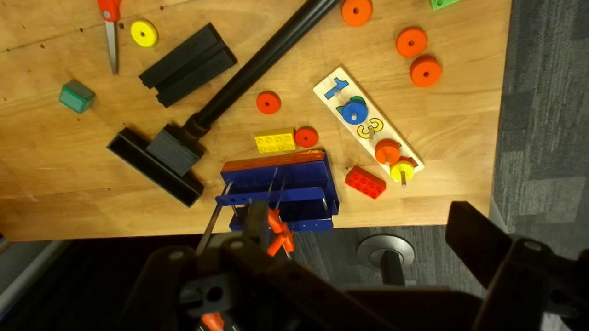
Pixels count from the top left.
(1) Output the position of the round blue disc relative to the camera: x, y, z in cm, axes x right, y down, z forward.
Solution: (8.6, -8.6, 49.5)
